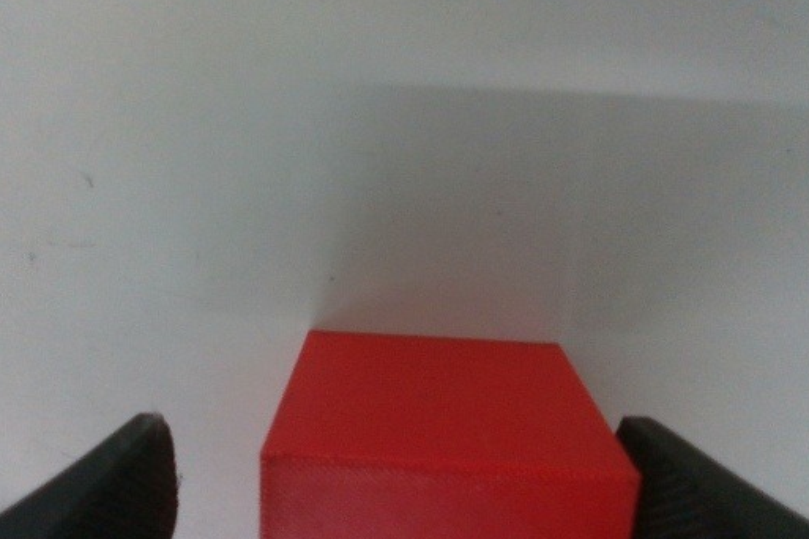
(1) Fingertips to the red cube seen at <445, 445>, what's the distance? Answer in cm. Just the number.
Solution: 1.9
